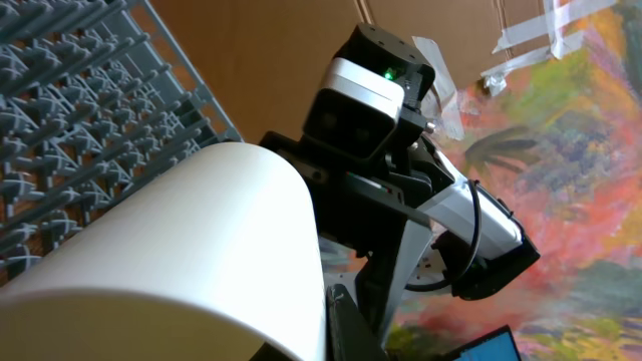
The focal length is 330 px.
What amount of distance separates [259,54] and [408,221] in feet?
2.500

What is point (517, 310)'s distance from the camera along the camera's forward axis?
1381mm

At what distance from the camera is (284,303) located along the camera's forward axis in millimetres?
64

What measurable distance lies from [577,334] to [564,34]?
4.500 feet

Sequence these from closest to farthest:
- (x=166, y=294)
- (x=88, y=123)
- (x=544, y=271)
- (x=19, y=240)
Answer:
(x=166, y=294)
(x=19, y=240)
(x=88, y=123)
(x=544, y=271)

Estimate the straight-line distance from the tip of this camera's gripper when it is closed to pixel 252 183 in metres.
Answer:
0.039

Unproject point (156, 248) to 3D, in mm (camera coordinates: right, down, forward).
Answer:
(-32, 13, 64)

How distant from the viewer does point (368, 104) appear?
15.5cm

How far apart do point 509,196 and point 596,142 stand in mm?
288

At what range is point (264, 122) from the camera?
930 millimetres

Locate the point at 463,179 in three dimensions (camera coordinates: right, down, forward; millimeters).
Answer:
(151, -2, 346)

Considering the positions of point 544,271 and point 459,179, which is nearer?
point 459,179

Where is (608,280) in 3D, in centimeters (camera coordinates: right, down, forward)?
(114.7, 39.6, 129.2)

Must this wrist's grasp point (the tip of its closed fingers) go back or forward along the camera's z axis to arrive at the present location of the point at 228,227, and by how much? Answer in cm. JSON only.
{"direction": "back", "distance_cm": 2.1}

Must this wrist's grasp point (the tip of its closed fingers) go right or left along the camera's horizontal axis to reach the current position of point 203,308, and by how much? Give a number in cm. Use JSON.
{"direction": "left", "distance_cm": 1.9}

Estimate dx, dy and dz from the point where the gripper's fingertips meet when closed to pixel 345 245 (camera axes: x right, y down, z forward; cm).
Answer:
(1.8, 1.2, 13.8)

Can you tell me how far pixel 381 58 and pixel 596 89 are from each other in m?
1.017

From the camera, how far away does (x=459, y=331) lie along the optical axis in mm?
1455

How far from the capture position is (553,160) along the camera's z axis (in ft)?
3.338

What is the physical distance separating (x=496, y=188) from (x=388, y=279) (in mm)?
1030

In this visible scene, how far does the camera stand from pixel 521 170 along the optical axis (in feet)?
3.392

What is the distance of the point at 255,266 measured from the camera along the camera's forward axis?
0.067m

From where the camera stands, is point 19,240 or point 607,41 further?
point 607,41

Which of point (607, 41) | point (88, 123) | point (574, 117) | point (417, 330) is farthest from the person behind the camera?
point (417, 330)

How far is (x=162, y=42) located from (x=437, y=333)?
1.520 m

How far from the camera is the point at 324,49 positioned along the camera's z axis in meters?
0.840

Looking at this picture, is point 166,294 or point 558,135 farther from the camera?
point 558,135
